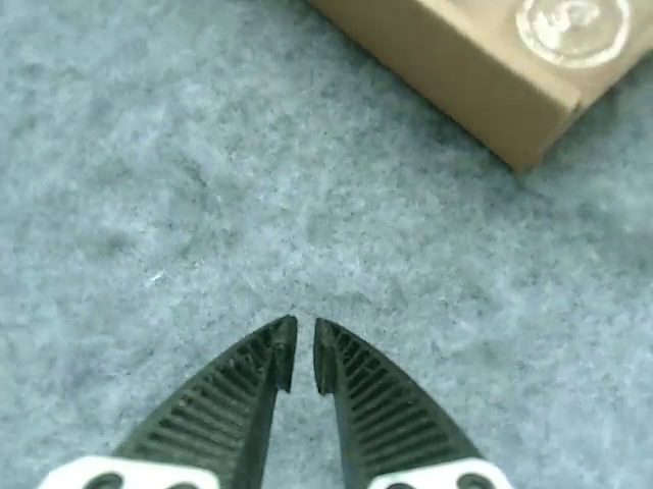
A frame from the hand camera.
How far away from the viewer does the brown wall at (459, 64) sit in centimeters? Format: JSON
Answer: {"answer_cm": 13}
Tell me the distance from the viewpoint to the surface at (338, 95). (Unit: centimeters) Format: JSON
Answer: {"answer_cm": 16}
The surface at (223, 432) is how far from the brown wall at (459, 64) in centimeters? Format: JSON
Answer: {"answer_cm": 11}
